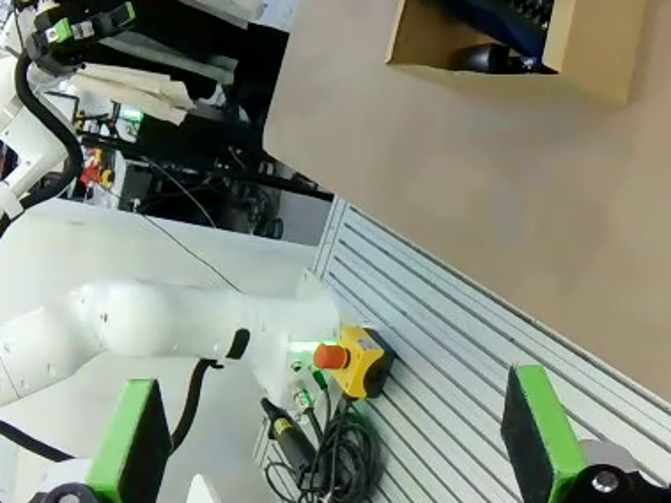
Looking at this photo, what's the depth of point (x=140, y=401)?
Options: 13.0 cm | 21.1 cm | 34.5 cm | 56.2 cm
13.0 cm

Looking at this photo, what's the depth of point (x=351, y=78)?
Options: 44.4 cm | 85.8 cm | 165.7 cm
85.8 cm

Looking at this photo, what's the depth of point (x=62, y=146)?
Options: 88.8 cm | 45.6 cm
88.8 cm

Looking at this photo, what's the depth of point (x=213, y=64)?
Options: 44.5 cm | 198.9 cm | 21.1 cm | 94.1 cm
198.9 cm

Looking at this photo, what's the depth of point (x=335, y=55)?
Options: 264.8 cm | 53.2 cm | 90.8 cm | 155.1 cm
90.8 cm

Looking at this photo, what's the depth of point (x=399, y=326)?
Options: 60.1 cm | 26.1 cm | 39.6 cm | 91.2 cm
91.2 cm

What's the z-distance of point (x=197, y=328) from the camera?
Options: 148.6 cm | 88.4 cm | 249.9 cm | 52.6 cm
88.4 cm

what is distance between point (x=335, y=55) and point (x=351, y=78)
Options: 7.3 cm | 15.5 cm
7.3 cm

